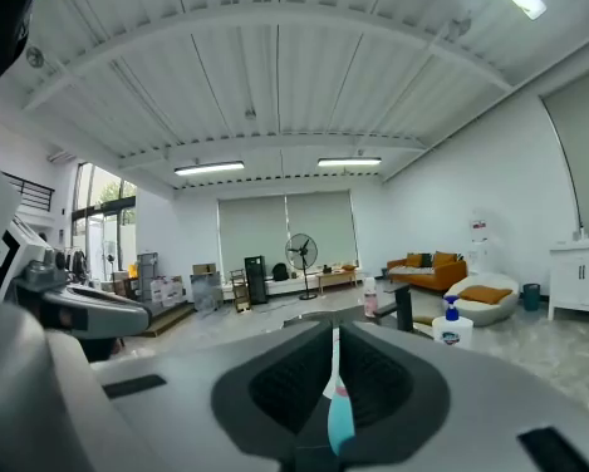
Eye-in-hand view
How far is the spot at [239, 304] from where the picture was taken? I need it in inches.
Approximately 147.8 in.
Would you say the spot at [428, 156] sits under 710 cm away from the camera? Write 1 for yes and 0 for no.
1
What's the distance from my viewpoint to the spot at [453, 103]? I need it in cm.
I'd estimate 170.2 cm.
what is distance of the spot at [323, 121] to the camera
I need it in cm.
The camera is 247.1 cm from the spot at [323, 121].
